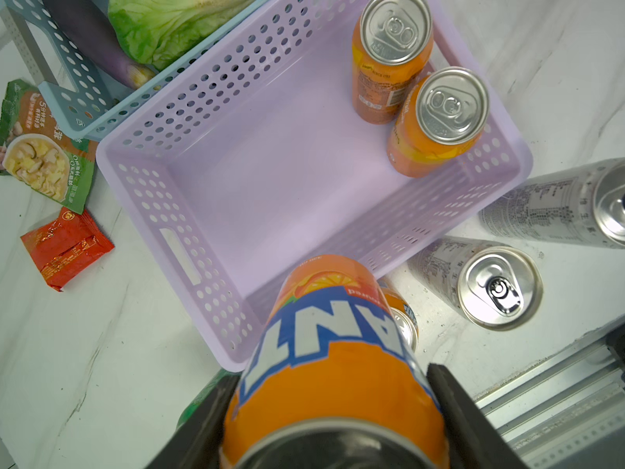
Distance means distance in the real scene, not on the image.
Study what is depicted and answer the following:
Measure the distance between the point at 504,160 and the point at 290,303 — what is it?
0.247 meters

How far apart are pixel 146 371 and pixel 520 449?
19.36 inches

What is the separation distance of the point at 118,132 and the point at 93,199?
0.142m

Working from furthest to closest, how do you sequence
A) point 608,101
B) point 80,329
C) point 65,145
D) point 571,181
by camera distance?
point 80,329, point 65,145, point 608,101, point 571,181

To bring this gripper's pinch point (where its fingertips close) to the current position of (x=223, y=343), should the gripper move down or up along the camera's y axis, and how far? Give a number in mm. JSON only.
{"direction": "down", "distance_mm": 52}

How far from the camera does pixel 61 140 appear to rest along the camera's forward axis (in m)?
0.337

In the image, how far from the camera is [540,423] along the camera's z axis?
317 millimetres

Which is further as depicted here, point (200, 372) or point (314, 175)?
point (200, 372)

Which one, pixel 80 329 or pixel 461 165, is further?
pixel 80 329

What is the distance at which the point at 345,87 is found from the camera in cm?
30.5

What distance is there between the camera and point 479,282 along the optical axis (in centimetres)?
17.6

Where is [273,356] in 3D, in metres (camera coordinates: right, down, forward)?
(-0.011, 0.032, 0.073)

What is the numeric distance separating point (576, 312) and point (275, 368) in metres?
0.398

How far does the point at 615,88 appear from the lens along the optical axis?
0.282 m

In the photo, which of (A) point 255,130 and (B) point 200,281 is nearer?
(B) point 200,281

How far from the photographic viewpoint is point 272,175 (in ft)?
1.056

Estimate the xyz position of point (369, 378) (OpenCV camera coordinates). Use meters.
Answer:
(0.014, 0.033, 0.064)

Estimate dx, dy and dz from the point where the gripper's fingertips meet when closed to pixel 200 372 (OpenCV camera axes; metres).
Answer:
(-0.151, 0.123, 0.259)

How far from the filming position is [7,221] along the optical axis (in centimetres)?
36.5

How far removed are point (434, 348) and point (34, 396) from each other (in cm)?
56.0

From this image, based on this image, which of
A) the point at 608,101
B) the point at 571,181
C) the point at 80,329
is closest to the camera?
the point at 571,181

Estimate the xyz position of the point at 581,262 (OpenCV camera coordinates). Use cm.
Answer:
(30.7, 3.0, 29.9)

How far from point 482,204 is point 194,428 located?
0.824 ft

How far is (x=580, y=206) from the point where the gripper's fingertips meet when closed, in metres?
0.205

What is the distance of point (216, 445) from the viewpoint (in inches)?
2.64

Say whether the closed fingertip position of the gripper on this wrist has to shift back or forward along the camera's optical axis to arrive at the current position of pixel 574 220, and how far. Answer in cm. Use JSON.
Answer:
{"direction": "forward", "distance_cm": 8.4}

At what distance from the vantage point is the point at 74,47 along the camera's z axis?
0.309m
